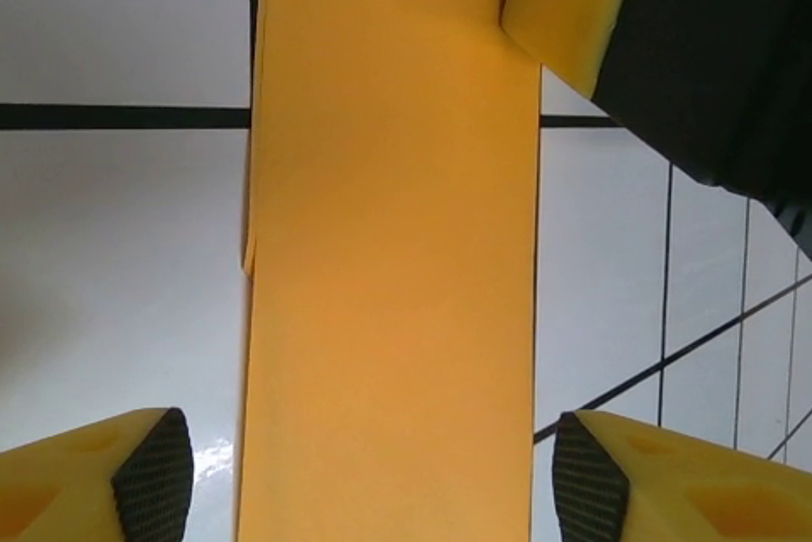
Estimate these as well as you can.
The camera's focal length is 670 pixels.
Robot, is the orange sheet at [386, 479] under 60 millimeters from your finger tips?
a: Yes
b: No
b
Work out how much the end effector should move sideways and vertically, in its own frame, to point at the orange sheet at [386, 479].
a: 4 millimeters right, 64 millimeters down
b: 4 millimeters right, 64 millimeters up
a
